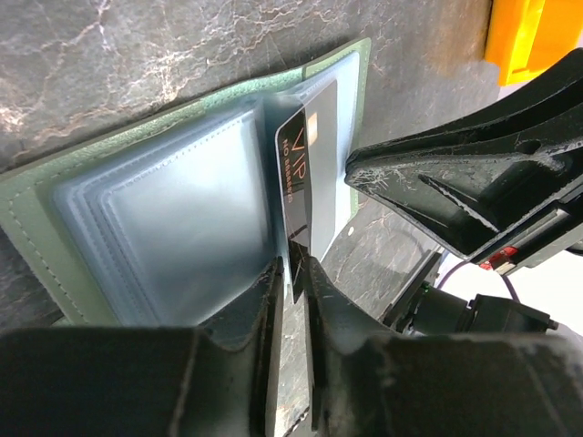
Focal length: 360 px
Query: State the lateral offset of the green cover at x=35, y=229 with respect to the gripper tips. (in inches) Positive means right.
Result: -2.3
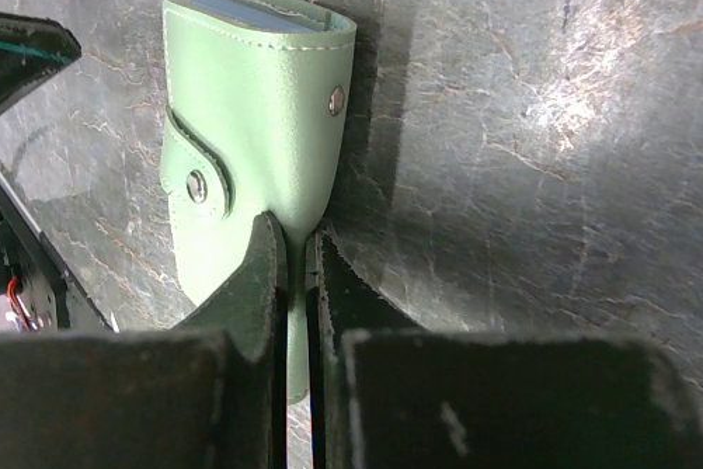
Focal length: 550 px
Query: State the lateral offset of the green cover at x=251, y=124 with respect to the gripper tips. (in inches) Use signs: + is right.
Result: -0.5
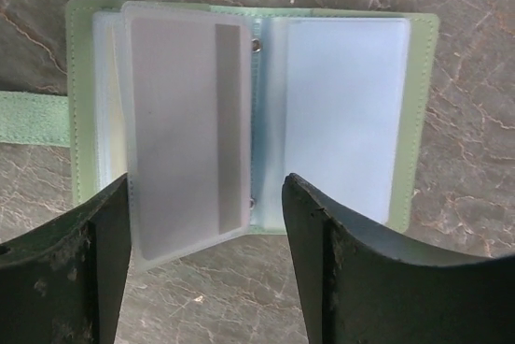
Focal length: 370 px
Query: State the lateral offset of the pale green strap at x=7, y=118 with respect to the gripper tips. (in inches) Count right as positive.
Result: -3.4
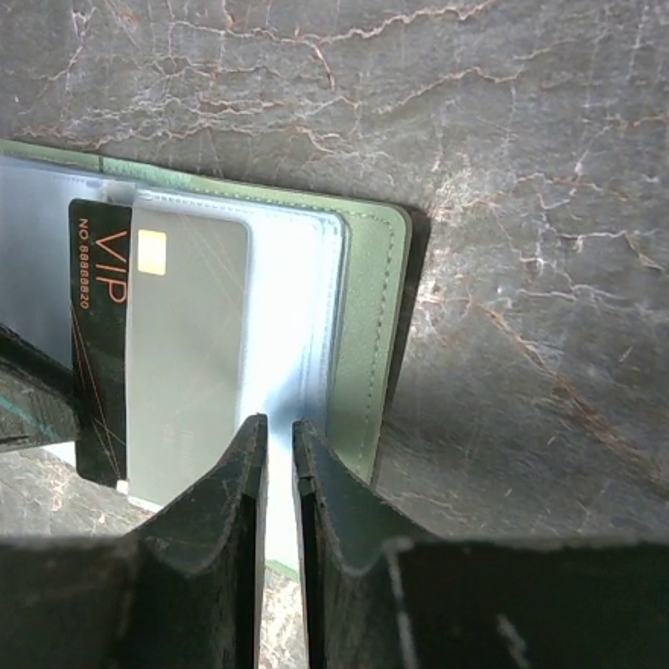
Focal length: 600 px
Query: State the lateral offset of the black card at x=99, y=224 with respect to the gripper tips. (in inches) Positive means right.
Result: -1.8
